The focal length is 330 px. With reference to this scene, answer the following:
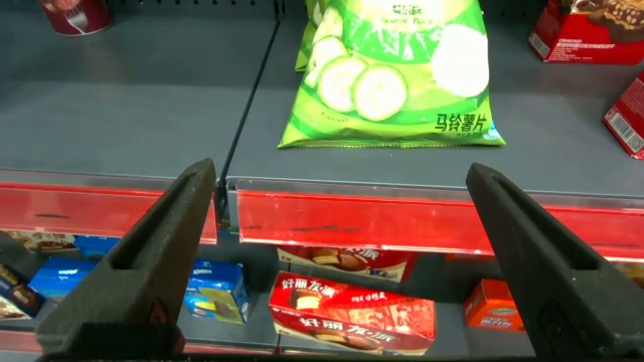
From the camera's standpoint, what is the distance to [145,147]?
250mm

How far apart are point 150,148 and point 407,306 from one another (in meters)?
0.38

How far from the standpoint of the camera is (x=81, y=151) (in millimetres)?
248

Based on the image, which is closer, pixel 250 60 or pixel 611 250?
pixel 611 250

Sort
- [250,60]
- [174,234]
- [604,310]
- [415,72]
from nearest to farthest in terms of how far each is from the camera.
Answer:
[604,310]
[174,234]
[415,72]
[250,60]

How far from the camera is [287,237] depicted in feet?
0.75

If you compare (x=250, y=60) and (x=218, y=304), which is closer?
(x=250, y=60)

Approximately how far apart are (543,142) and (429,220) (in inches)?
4.79

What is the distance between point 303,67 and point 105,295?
0.919 ft

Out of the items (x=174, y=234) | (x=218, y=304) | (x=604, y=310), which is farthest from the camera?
(x=218, y=304)

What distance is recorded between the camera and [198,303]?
50.4 cm

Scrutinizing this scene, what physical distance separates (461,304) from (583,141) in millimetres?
393

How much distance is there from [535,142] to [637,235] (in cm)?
9.1

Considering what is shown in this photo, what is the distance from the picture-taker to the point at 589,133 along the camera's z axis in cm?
26.4

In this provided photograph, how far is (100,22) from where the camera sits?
377mm

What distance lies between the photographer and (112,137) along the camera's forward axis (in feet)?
0.85

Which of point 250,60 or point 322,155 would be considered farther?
point 250,60

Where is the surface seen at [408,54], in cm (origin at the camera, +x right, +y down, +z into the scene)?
(5.7, -8.1, 21.1)

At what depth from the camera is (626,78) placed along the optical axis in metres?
0.32

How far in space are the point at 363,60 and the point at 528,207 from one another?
0.15m

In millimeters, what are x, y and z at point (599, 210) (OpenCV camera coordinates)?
(190, 21, 221)

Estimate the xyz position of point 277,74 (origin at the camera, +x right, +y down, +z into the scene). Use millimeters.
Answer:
(-41, -101, 315)

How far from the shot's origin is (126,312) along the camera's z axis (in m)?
0.07
